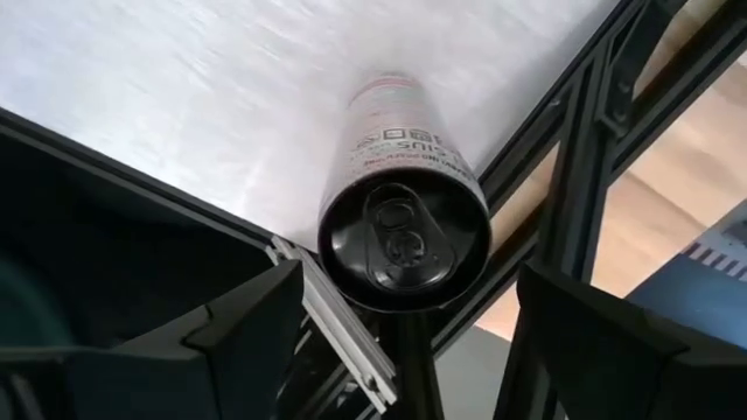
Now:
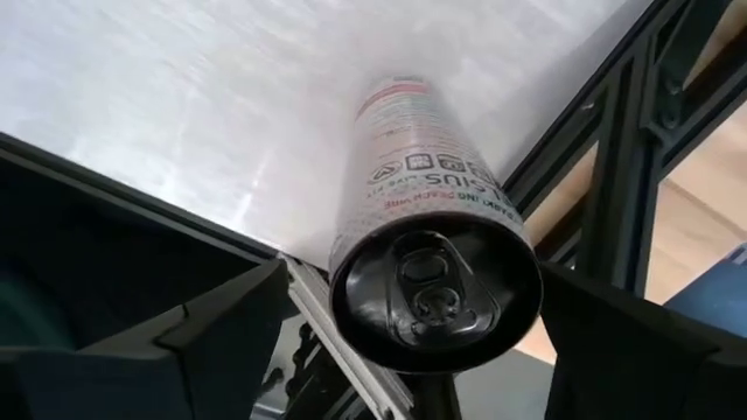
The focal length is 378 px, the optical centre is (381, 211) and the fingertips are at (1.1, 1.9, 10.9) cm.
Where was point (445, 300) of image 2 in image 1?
[412, 244]
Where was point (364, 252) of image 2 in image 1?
[345, 203]
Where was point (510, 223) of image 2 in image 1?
[465, 180]
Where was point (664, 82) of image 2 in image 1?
[617, 81]
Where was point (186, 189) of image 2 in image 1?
[188, 173]
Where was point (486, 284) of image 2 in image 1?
[445, 233]
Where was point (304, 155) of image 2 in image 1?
[300, 144]
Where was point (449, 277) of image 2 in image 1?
[415, 222]
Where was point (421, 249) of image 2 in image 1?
[392, 198]
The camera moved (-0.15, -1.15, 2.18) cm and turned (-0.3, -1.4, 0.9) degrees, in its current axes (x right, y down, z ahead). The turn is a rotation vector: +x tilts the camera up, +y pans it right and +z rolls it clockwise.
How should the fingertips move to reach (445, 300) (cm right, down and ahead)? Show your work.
In image 1: (412, 244)
Lens distortion: small
Without the rotation = (412, 244) rotated by (0.3, 1.4, -0.9) degrees = (422, 242)
Disparity in y = 242 - 300 = -58 px
Pixels from centre = 242 - 211 = 31 px
Depth = (focal length * move down - pixels from centre * move ahead) / disparity = (378 * (-1.15) - 31 * 2.18) / (-58) = (-434.7 - 67.58) / (-58) = -502.28 / (-58) = 8.7 cm
Right of the camera = (x - centre x) * depth / focal length = (445 - 381) * 8.7 / 378 = 1.5 cm
Down from the camera = (y - centre y) * depth / focal length = (300 - 211) * 8.7 / 378 = 2.0 cm
From the fingertips = (right, down, depth) - fingertips = (1.5, 2.0, 8.7) - (1.1, 1.9, 10.9) = (0.4, 0.1, -2.2) cm
Would the fingertips close on that exact spot? yes
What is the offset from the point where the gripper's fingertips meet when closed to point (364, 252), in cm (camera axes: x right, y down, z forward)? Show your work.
In image 1: (345, 203)
Lens distortion: small
Without the rotation = (345, 203) rotated by (0.3, 1.4, -0.9) degrees = (354, 202)
Disparity in y = 202 - 252 = -50 px
Pixels from centre = 202 - 211 = -9 px
Depth = (focal length * move down - pixels from centre * move ahead) / disparity = (378 * (-1.15) - (-9) * 2.18) / (-50) = (-434.7 - (-19.62)) / (-50) = -415.08 / (-50) = 8.3 cm
Right of the camera = (x - centre x) * depth / focal length = (364 - 381) * 8.3 / 378 = -0.4 cm
Down from the camera = (y - centre y) * depth / focal length = (252 - 211) * 8.3 / 378 = 0.9 cm
From the fingertips = (right, down, depth) - fingertips = (-0.4, 0.9, 8.3) - (1.1, 1.9, 10.9) = (-1.5, -1.0, -2.6) cm
Would the fingertips close on that exact spot? maybe
